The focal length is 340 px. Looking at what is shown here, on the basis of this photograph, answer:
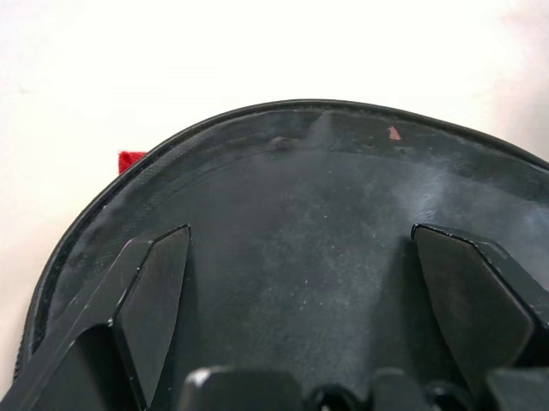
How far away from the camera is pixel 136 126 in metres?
0.135

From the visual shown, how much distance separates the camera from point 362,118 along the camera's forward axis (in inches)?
5.08

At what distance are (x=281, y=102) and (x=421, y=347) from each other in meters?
0.101

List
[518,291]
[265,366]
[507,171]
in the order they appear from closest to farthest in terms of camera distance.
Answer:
[518,291], [265,366], [507,171]

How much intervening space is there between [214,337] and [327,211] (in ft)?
0.179

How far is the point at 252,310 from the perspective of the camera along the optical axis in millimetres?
98

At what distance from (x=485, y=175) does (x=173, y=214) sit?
0.371ft

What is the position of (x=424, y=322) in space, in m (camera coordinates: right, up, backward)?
(0.042, -0.032, -0.094)

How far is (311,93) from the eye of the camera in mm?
141

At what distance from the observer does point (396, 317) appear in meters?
0.097

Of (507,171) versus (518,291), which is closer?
(518,291)

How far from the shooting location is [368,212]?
11.7 cm

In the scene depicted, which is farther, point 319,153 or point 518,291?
point 319,153

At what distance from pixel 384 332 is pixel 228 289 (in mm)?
46

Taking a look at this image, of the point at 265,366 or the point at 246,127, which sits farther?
the point at 246,127

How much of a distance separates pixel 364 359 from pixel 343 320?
1.1 centimetres

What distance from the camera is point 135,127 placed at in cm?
13.5

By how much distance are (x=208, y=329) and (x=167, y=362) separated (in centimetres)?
1.4

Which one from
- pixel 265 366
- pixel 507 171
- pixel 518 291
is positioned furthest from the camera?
pixel 507 171

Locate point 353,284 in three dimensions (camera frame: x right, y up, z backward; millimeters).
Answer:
(24, -24, -103)

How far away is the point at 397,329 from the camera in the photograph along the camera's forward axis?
3.74 inches

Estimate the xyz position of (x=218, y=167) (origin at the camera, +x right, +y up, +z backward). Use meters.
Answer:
(-0.021, 0.014, -0.124)

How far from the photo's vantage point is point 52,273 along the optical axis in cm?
9.4
